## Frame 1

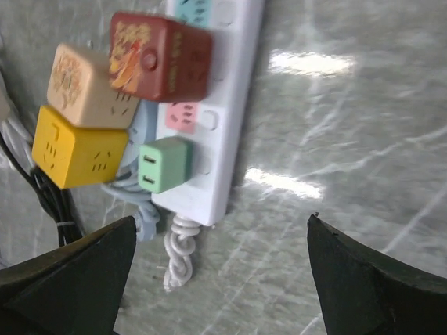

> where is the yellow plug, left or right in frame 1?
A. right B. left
B. left
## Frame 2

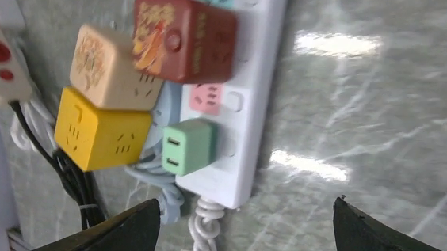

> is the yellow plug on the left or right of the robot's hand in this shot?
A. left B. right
A. left
